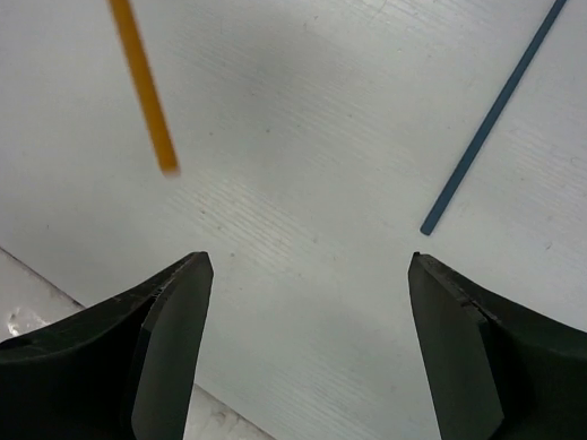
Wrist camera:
**What is the true 3D distance from the orange utensil at pixel (132, 57) to point (87, 80)?
A: 6.4 centimetres
B: 10.0 centimetres
C: 2.6 centimetres
D: 4.1 centimetres**
D

**Estimate, in the real 3D scene, the distance from the blue stick at pixel (515, 79) to the table at pixel (290, 101).
A: 13.0 centimetres
B: 26.7 centimetres**
A

**what is distance of the blue stick at pixel (515, 79) to the camera
A: 52.8 centimetres
B: 15.9 centimetres
C: 35.4 centimetres
D: 23.7 centimetres**
D

**Point (383, 275) — depth?
A: 28.2 centimetres
B: 16.4 centimetres**
A

**The orange utensil at pixel (132, 57) is how far from the camera?
A: 29.4 centimetres
B: 13.7 centimetres**
A

**How far is point (130, 212) to point (383, 275)?
A: 18.3 centimetres
B: 32.2 centimetres
C: 56.7 centimetres**
A

